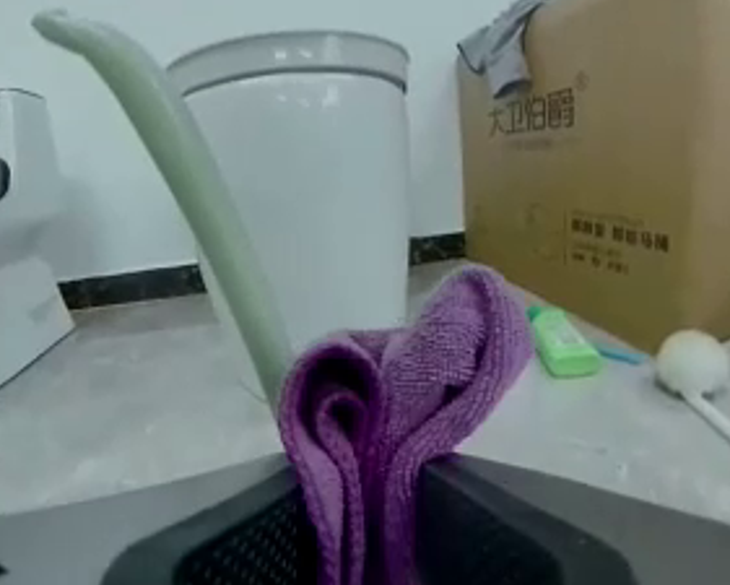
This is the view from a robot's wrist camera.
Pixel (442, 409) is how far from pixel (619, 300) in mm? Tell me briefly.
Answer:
Around 695 mm.
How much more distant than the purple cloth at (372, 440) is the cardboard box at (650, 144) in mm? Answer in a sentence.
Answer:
It's 405 mm farther away.
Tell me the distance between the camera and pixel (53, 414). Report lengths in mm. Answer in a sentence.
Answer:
Pixel (53, 414) sits about 565 mm away.
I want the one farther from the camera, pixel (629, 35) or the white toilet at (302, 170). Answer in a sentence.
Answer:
Pixel (629, 35) is further away.
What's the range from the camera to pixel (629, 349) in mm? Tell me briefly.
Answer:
597 mm or so.
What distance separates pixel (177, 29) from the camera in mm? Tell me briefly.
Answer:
931 mm or so.
